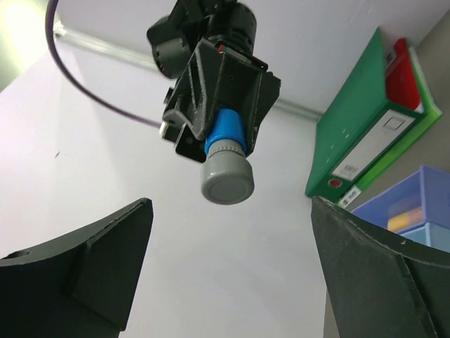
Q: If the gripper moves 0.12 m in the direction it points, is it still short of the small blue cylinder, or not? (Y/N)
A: N
